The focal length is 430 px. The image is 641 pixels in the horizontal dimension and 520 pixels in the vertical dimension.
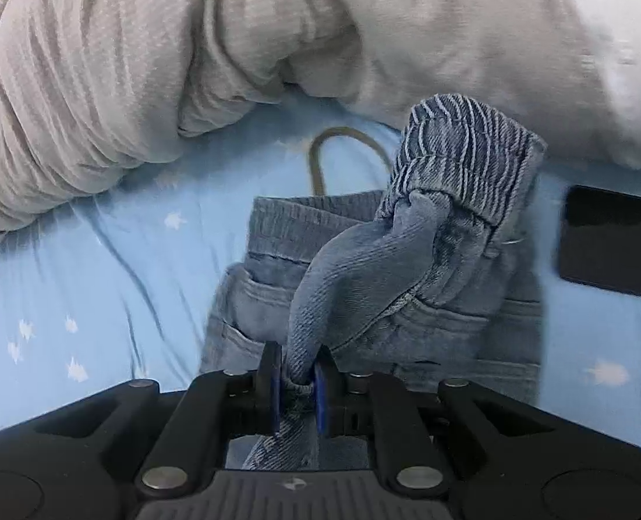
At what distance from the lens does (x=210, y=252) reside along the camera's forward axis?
0.382 m

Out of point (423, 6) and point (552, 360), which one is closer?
point (423, 6)

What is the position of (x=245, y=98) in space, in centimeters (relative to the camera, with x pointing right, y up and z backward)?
(-5.5, 12.0, -30.4)

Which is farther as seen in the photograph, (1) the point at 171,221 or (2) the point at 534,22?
(1) the point at 171,221

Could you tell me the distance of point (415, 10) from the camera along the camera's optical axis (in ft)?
0.641

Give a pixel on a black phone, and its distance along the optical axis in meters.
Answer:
(640,244), 0.249 meters

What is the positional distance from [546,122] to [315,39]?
5.95 inches

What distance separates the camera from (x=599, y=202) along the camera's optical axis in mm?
265

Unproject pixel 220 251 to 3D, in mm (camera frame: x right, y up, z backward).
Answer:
(-88, 7, -378)

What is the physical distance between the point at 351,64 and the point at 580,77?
16.6 cm

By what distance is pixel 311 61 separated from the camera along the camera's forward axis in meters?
0.294

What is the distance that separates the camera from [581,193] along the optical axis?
0.272m

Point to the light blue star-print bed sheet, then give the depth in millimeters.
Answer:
[66, 309], 444 millimeters

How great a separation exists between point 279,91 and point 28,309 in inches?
17.00

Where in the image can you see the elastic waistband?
(468, 156)

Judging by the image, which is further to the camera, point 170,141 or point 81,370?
point 81,370

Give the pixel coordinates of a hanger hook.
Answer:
(334, 145)

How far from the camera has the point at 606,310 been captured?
25.5 centimetres

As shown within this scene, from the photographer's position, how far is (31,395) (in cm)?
45.1

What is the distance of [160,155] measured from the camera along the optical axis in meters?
0.347

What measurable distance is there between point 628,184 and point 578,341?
0.122 m
